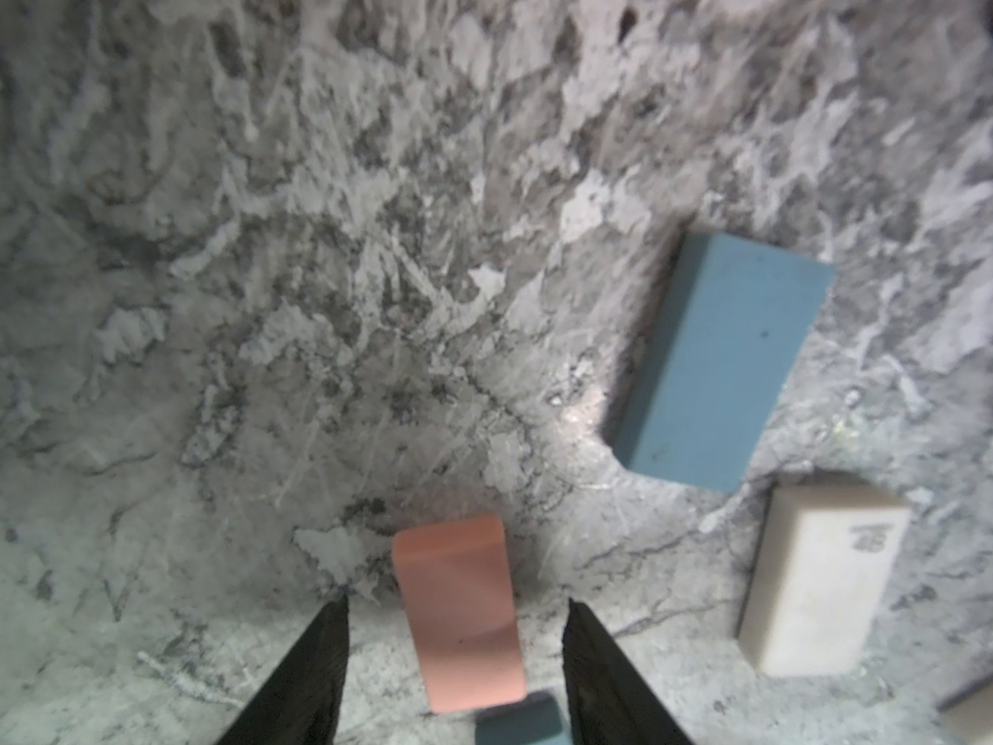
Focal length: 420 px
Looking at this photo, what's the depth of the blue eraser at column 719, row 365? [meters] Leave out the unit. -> 0.078
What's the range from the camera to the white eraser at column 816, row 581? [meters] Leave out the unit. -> 0.094
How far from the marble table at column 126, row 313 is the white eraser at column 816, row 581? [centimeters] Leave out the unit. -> 15.5
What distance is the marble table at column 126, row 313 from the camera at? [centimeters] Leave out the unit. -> 8.2
